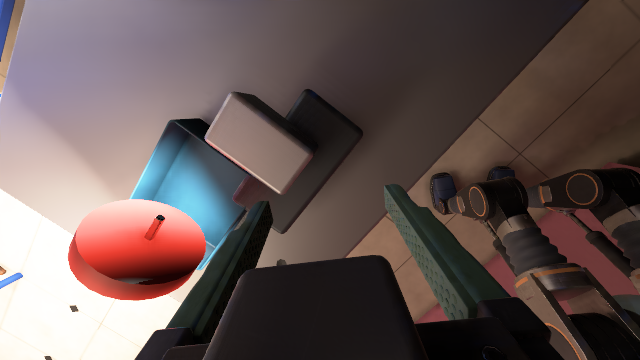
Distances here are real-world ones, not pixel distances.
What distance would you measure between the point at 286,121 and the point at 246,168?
0.230ft

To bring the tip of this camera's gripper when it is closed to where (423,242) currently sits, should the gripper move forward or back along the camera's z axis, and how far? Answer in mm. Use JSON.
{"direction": "back", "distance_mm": 68}

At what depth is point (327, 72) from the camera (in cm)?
31.8

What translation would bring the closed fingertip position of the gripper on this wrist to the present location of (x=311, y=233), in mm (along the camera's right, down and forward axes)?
(-19, 71, 221)

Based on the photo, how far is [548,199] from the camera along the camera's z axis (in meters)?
0.771

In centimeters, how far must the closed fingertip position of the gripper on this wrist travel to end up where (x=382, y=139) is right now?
20.2

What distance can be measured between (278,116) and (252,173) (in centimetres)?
6.9

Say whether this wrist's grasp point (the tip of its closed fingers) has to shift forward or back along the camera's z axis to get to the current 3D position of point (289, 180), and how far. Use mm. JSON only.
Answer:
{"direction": "forward", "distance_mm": 72}

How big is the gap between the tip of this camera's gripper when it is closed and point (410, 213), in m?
0.062

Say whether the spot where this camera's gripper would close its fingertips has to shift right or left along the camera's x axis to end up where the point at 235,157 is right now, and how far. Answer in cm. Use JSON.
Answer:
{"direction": "left", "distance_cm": 9.0}

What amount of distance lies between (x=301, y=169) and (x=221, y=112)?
3.69 inches

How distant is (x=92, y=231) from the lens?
22.7 cm

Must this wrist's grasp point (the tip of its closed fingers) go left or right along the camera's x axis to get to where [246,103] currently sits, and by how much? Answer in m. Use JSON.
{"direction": "left", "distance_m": 0.074}

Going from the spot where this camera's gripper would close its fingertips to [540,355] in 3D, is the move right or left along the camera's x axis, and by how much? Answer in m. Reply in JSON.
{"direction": "right", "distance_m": 0.047}

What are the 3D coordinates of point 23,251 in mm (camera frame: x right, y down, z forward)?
(-1868, 451, 1487)

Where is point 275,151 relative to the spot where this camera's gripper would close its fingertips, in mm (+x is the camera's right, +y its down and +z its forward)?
(-49, -45, 64)

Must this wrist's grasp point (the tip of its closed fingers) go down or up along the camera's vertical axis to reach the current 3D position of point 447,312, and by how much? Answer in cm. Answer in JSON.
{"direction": "down", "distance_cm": 3.0}

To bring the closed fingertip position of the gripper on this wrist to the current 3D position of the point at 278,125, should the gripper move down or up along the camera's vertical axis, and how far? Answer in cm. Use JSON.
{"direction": "up", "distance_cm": 6.9}

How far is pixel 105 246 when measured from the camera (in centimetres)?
22.3

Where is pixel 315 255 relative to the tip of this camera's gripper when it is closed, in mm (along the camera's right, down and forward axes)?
(-13, 111, 232)
